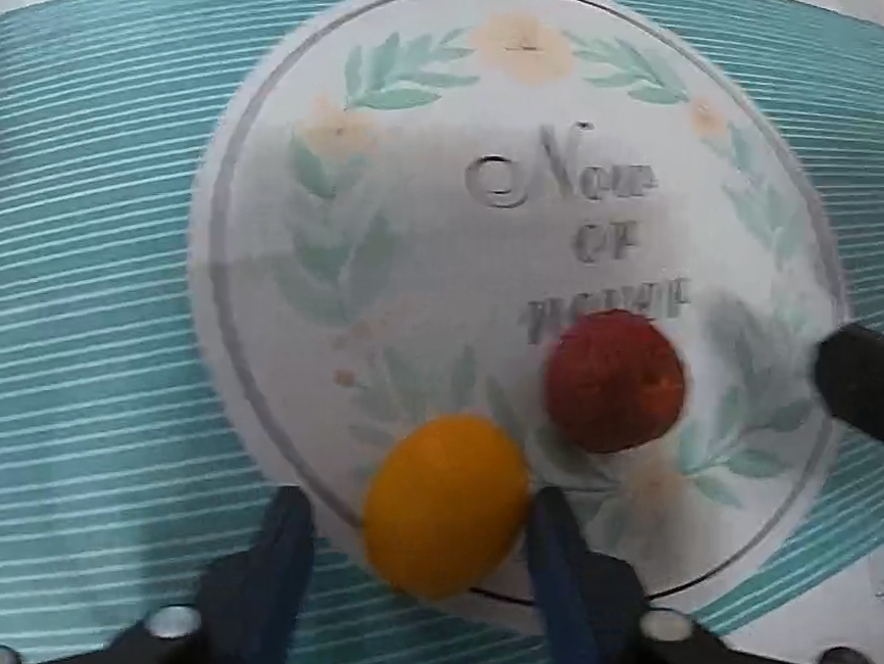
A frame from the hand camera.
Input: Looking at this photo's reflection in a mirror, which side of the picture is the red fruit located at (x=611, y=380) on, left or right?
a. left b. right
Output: a.
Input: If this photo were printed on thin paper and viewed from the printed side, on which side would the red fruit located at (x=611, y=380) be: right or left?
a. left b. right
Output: b.
